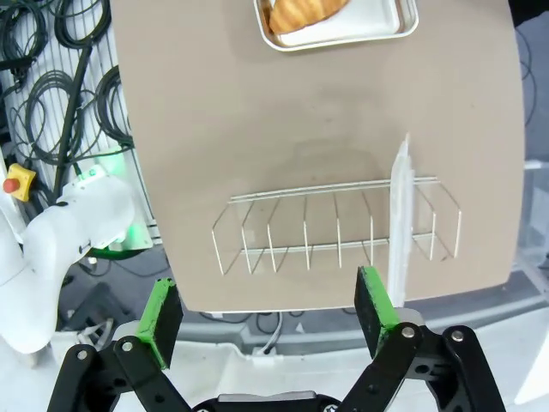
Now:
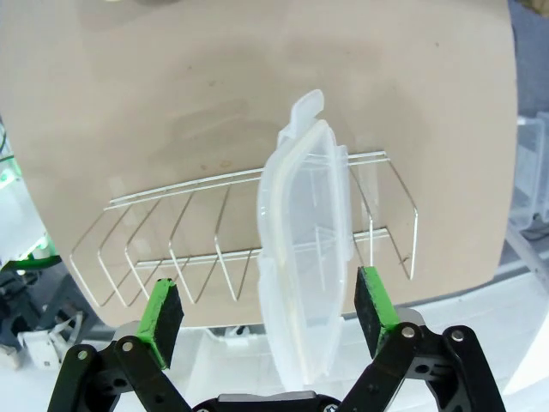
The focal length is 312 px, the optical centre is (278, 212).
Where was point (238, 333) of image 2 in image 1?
[265, 353]
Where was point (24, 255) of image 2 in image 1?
[105, 244]
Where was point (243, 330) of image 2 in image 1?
[270, 350]
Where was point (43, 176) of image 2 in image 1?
[166, 172]
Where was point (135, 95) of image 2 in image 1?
[269, 121]
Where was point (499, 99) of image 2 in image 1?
[512, 144]
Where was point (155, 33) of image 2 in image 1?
[290, 78]
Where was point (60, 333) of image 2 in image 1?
[89, 336]
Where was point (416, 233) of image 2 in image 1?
[454, 235]
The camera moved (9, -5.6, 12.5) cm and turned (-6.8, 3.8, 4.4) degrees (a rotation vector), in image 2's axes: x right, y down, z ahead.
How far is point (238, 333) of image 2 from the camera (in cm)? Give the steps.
Match in image 1: (265, 353)
Lens distortion: too large to triangulate
Depth: about 166.5 cm
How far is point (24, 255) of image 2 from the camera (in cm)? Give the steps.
Match in image 1: (105, 244)
Lens distortion: too large to triangulate
Depth: about 50.5 cm
